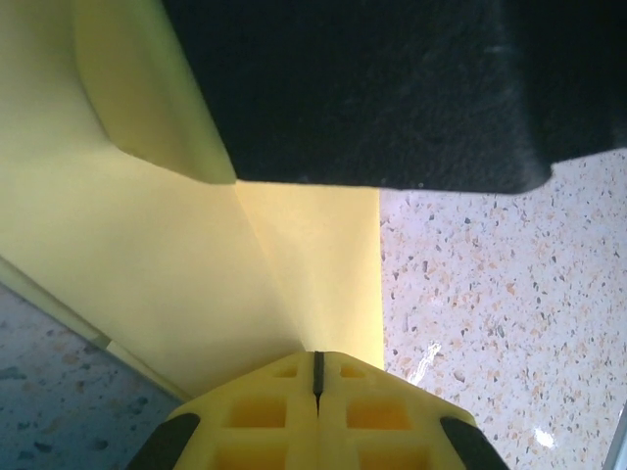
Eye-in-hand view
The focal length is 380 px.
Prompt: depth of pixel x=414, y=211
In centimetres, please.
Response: 11.9 centimetres

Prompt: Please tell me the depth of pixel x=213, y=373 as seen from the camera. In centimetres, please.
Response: 8.4 centimetres

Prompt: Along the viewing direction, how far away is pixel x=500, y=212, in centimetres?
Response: 14.2 centimetres

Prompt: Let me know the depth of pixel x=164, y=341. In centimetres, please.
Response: 7.9 centimetres

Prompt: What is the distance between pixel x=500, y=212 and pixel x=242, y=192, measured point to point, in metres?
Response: 0.101 metres

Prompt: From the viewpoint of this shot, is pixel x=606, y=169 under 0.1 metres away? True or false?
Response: False

